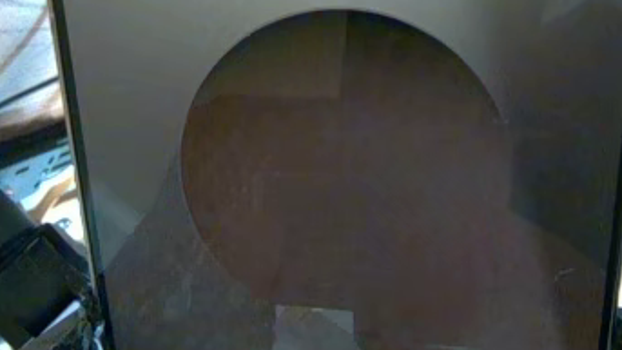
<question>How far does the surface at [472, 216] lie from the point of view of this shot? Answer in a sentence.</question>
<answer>The surface at [472, 216] has a depth from the camera of 0.086 metres.</answer>
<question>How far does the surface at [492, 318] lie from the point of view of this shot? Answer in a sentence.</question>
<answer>The surface at [492, 318] has a depth from the camera of 0.091 metres.</answer>
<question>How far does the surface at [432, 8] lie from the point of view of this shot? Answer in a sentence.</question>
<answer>The surface at [432, 8] has a depth from the camera of 0.076 metres.</answer>
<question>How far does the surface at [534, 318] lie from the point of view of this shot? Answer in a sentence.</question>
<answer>The surface at [534, 318] has a depth from the camera of 0.090 metres.</answer>
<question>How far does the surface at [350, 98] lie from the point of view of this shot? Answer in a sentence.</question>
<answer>The surface at [350, 98] has a depth from the camera of 0.082 metres.</answer>
